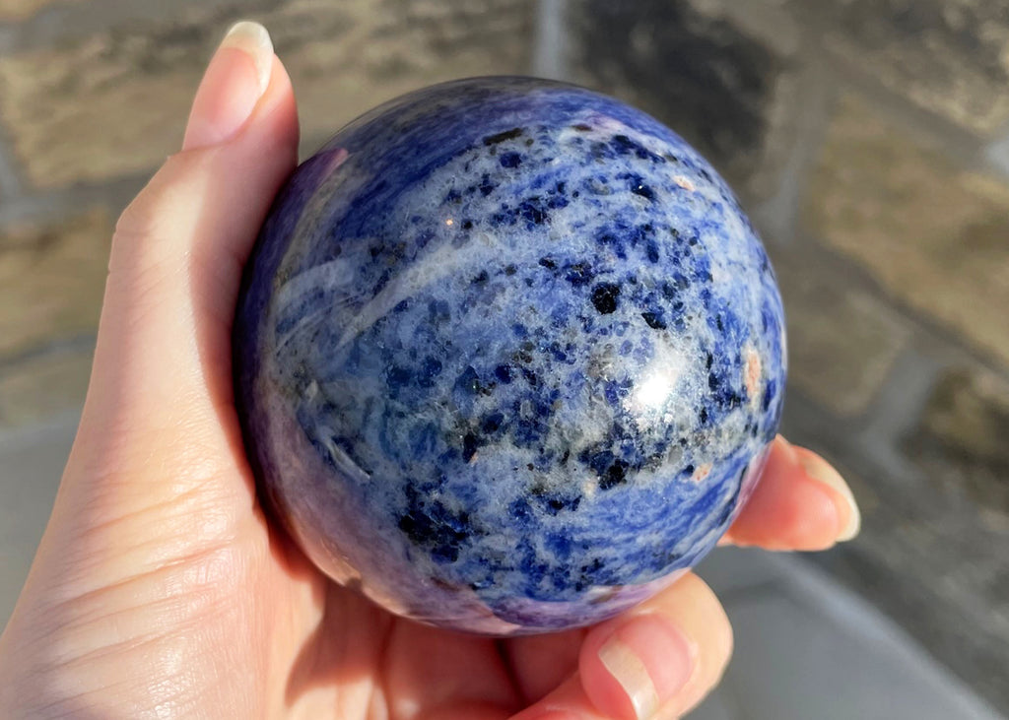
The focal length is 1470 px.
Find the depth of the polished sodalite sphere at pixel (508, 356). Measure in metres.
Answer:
0.19 m
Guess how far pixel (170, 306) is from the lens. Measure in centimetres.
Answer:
22 cm
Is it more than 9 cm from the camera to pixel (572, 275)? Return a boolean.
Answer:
true
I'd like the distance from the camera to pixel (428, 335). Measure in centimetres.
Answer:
19 cm
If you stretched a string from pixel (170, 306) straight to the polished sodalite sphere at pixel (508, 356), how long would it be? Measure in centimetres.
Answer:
6 cm
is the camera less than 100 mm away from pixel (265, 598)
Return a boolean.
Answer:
false
